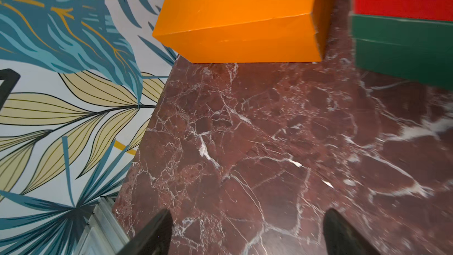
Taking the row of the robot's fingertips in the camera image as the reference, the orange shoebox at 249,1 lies above it.
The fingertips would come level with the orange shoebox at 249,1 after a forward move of 0.261 m.
